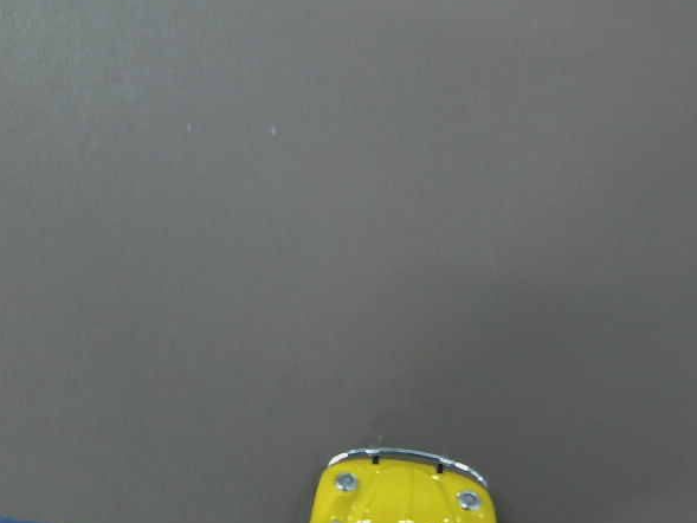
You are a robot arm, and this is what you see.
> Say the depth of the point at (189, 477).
approx. 6 inches
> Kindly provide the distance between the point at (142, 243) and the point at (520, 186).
approx. 5 inches
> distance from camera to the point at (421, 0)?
approx. 7 inches
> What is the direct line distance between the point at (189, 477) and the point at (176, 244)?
approx. 3 inches
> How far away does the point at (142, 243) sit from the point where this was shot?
approx. 7 inches
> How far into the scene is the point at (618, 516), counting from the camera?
approx. 7 inches
